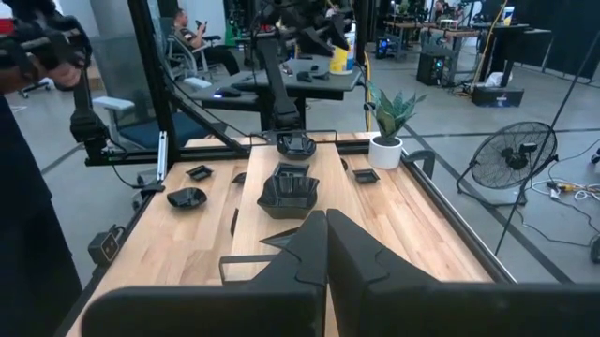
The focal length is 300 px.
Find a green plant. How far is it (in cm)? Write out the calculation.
Pixel: (392, 113)
Edges: (385, 142), (395, 95)
Size in the image = sqrt((395 - 385)**2 + (142 - 95)**2) = 48 px
Actual size ~ 13.8 cm
Distance from the camera = focal length * actual size / size in the image = 300 * 13.8 / 48 = 86.2 cm
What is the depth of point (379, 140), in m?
0.924
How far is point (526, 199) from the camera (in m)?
2.226
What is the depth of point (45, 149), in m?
2.999
